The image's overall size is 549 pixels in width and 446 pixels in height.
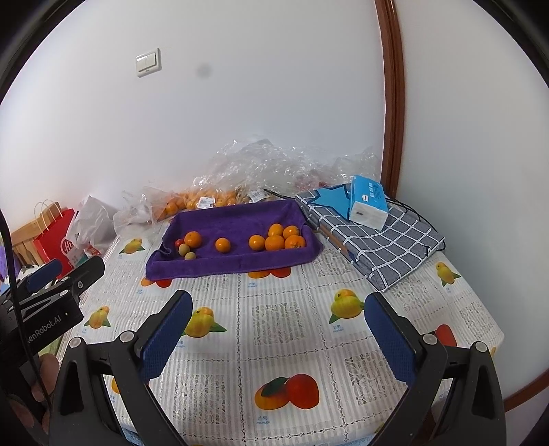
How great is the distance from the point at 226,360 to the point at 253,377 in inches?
1.88

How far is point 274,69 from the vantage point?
50.0 cm

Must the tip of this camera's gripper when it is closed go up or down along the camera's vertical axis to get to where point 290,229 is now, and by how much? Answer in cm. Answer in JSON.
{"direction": "up", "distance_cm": 4.4}

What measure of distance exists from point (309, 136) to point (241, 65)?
325mm

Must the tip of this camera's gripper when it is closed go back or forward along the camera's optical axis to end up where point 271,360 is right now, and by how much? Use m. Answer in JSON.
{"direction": "forward", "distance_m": 0.127}

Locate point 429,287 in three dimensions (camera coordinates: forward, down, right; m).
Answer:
(0.322, 0.105, 0.292)

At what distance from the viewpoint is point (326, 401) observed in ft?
0.658

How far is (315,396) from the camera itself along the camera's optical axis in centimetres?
20.9

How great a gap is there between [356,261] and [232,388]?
303mm

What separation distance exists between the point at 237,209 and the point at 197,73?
1.481 ft

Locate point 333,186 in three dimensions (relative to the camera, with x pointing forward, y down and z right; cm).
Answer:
(58.6, -13.6, 15.8)

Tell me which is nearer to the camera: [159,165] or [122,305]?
[122,305]

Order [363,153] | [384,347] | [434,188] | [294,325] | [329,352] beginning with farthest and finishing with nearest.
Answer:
[363,153]
[434,188]
[294,325]
[329,352]
[384,347]

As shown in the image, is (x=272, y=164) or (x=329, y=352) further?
(x=272, y=164)

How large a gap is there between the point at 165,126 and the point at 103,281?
1.641ft

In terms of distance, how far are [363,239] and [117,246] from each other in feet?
2.147

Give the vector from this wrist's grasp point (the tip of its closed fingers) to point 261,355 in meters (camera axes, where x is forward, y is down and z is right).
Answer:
(0.134, 0.138, -0.026)

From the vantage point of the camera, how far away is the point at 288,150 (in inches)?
25.40

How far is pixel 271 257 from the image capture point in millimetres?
394

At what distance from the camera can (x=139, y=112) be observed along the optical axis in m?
0.499

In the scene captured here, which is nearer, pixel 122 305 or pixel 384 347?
pixel 384 347

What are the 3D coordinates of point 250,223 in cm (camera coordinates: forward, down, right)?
(53.2, -2.4, -7.2)

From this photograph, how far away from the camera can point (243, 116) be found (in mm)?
576

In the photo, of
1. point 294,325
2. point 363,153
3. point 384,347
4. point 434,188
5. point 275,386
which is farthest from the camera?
point 363,153

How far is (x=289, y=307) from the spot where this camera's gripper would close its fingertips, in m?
0.222

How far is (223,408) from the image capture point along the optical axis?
0.195m

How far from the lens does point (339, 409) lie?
7.40 inches
